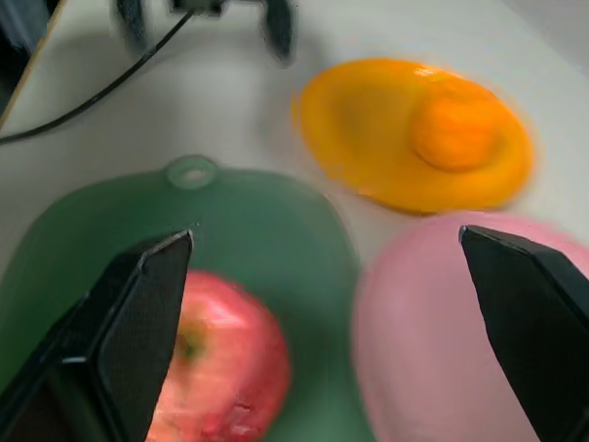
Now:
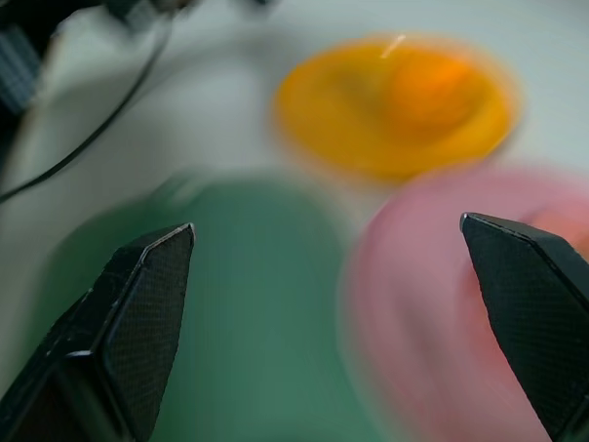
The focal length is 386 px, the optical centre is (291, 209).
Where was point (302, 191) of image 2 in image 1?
[314, 204]
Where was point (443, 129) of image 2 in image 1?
[461, 169]
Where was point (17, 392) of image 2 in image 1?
on the gripper
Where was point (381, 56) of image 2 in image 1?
[410, 79]
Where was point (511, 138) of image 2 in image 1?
[524, 192]
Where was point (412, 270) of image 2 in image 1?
[416, 310]
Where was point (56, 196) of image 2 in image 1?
[49, 154]
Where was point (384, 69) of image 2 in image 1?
[411, 94]
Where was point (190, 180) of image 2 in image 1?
[198, 167]
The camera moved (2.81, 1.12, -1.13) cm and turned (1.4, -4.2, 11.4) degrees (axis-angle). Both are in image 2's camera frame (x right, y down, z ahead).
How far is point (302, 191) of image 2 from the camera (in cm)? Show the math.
Same point in image 1: (314, 204)
Lens distortion: small
Corrected for the turn = (314, 204) rotated by (-1.4, 4.2, -11.4) degrees = (342, 206)
Parallax in x = 342 - 302 = 40 px
Pixels from centre = 342 - 291 = 51 px
Depth = (focal length · move right - pixels from centre · move ahead) / parallax = (386 · 2.81 - 51 · (-1.13)) / 40 = (1084.66 - (-57.63)) / 40 = 1142.29 / 40 = 28.6 cm
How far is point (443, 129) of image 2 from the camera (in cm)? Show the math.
Same point in image 1: (461, 169)
Lens distortion: small
Corrected for the turn = (461, 169) rotated by (-1.4, 4.2, -11.4) degrees = (484, 141)
Parallax in x = 484 - 443 = 41 px
Pixels from centre = 484 - 291 = 193 px
Depth = (focal length · move right - pixels from centre · move ahead) / parallax = (386 · 2.81 - 193 · (-1.13)) / 41 = (1084.66 - (-218.09)) / 41 = 1302.75 / 41 = 31.8 cm
